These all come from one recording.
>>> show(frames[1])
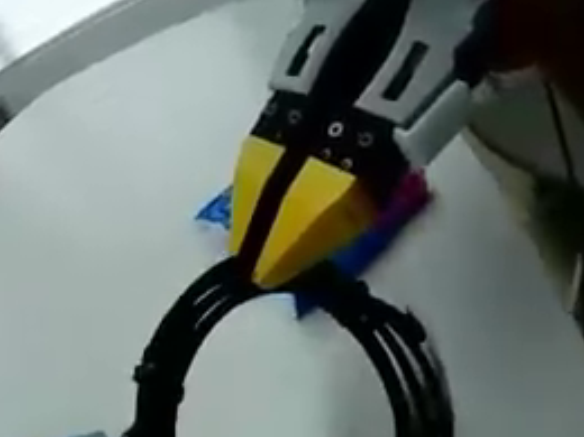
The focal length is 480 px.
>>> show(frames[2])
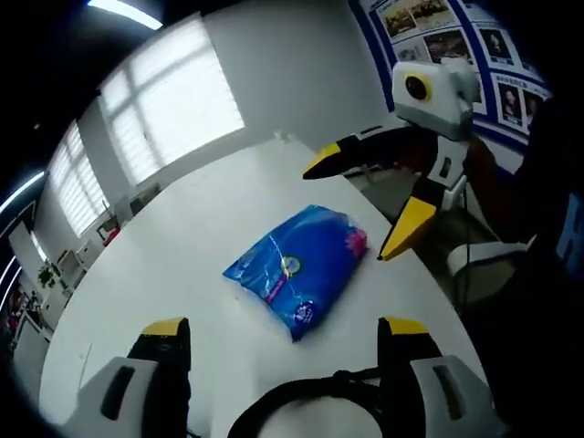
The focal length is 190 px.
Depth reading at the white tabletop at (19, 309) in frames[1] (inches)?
14.9 inches.

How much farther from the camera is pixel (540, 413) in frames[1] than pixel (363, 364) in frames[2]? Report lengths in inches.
2.4 inches.

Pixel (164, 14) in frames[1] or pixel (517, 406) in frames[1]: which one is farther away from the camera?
Pixel (164, 14) in frames[1].

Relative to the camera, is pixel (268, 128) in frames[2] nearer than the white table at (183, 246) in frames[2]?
No.

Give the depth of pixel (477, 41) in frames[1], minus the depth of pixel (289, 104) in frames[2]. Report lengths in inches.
-59.3 inches.

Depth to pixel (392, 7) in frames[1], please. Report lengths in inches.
7.1 inches.

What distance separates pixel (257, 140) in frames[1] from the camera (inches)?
7.0 inches.

